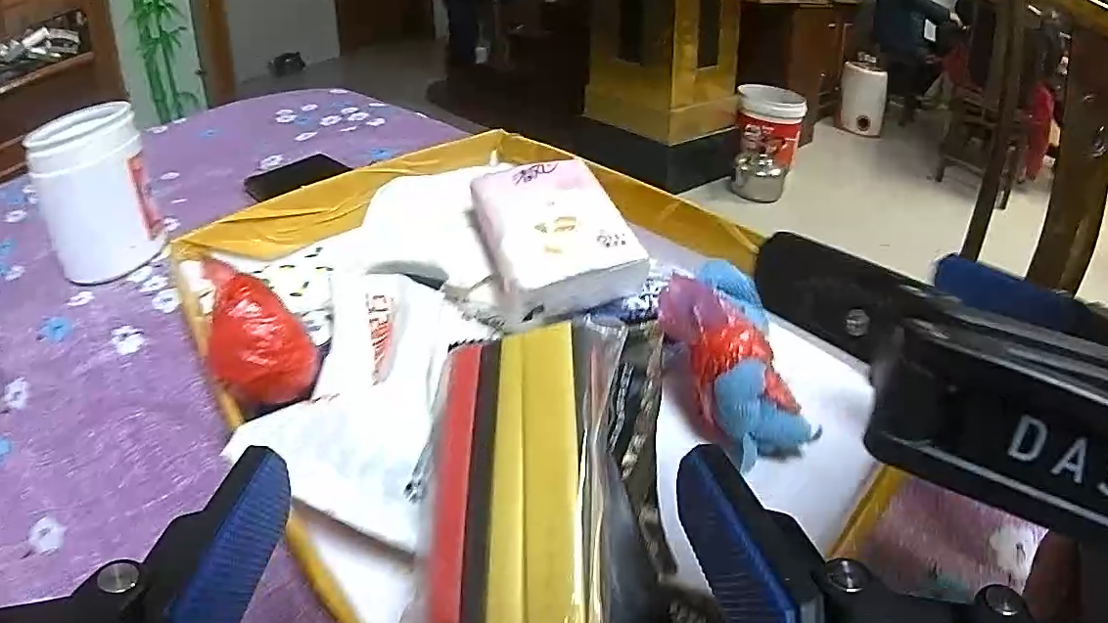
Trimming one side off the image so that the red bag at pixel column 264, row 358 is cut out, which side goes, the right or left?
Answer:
left
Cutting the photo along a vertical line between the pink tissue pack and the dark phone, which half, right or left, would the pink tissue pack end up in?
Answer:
right
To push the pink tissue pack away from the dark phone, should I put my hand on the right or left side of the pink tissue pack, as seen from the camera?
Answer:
left
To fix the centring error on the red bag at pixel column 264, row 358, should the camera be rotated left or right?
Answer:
left
